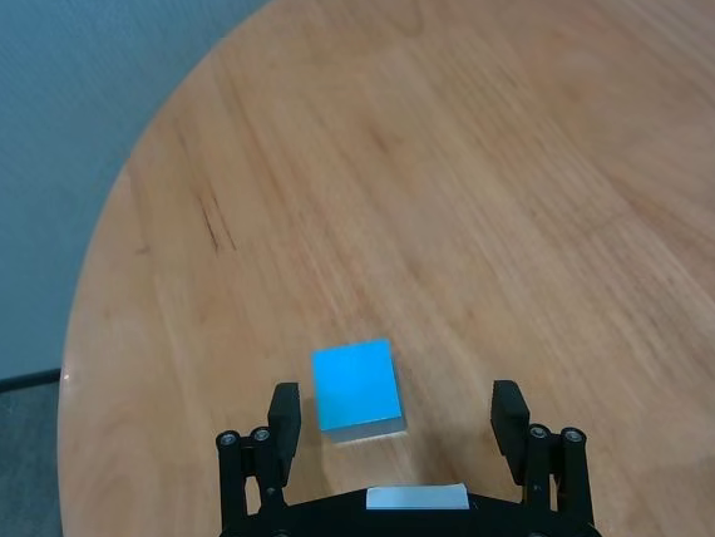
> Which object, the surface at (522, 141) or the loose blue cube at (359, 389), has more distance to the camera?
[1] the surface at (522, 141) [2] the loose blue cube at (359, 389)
1
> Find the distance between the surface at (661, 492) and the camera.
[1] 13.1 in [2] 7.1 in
2
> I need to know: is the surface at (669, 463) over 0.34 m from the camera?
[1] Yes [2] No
2
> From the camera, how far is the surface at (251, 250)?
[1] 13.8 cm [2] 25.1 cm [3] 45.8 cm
2
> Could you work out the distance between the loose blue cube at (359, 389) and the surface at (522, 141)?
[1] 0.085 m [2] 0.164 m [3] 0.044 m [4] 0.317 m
2
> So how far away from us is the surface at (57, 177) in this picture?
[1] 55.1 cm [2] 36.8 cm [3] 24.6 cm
1
